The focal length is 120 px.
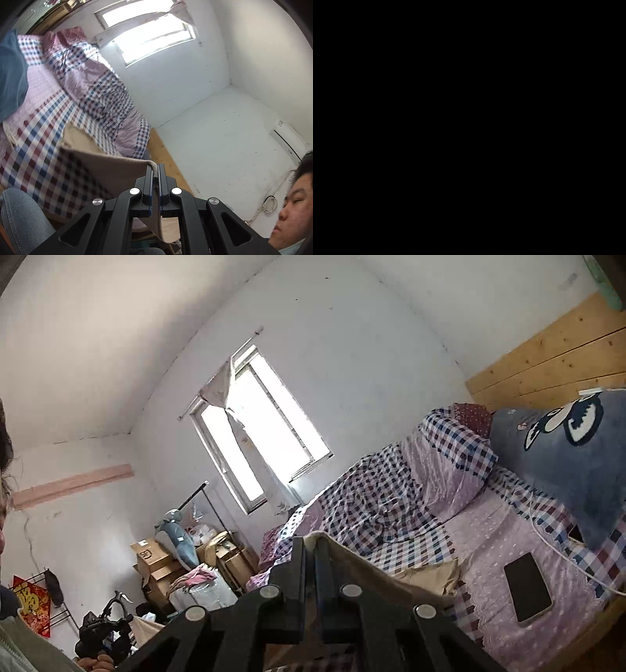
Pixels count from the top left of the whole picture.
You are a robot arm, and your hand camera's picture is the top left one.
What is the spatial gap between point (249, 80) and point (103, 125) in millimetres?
2424

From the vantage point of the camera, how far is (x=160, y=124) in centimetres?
214.8

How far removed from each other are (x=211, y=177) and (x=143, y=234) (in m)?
0.98

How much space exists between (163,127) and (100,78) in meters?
1.38

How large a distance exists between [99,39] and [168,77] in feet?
3.68

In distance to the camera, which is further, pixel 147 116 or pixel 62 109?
pixel 147 116

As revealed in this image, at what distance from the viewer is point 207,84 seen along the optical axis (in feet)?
6.42

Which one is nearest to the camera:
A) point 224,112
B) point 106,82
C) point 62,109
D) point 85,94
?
point 62,109

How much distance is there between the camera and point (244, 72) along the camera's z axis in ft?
4.96

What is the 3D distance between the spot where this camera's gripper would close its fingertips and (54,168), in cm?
41.0

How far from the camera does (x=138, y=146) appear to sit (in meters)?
1.26

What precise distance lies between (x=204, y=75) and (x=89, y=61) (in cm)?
182.8

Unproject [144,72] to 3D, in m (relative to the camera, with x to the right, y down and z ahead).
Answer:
(-0.128, -0.882, 1.496)

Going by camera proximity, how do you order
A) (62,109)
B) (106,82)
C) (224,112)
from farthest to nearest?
(224,112)
(106,82)
(62,109)

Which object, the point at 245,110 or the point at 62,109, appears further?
the point at 245,110

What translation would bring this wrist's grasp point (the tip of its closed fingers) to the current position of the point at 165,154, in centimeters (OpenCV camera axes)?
(14.9, 21.4, 154.2)

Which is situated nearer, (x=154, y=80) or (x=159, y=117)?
(x=154, y=80)

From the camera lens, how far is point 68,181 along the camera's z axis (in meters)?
0.35

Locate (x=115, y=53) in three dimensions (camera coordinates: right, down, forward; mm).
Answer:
(-489, -1039, 1202)

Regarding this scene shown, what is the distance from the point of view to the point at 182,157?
5.232 feet

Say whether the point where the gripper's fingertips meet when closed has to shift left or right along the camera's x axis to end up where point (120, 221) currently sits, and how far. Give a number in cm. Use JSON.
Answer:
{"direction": "left", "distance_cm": 1.7}

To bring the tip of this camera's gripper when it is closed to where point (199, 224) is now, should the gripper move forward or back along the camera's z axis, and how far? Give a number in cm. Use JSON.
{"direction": "back", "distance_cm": 8.4}

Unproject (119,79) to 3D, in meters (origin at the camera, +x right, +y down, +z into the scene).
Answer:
(-0.378, -0.618, 1.158)

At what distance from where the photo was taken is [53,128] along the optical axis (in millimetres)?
380

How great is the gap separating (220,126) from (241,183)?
89.9cm

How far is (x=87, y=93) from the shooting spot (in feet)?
2.67

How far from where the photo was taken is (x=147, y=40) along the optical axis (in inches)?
50.91
